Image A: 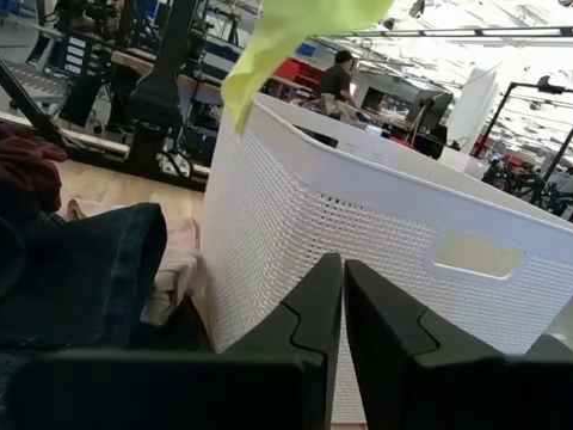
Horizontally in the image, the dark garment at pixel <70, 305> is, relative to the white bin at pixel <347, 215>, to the left.
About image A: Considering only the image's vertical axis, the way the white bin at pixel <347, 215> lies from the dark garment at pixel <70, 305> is up.
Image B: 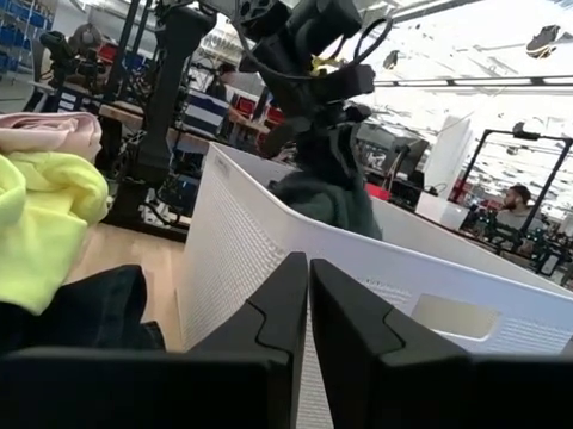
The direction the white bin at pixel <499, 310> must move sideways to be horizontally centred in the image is left.
